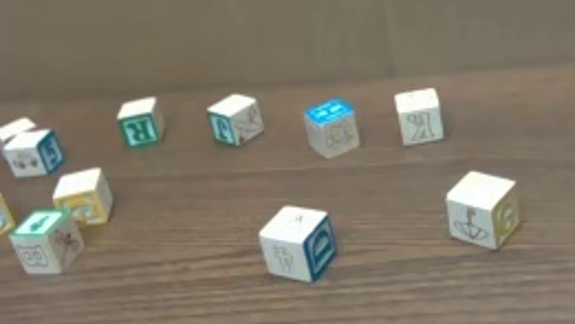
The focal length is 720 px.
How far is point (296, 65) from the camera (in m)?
0.683
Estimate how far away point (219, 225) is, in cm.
48.0
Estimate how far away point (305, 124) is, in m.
0.597
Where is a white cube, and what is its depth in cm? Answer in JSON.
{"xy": [485, 208], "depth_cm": 39.5}
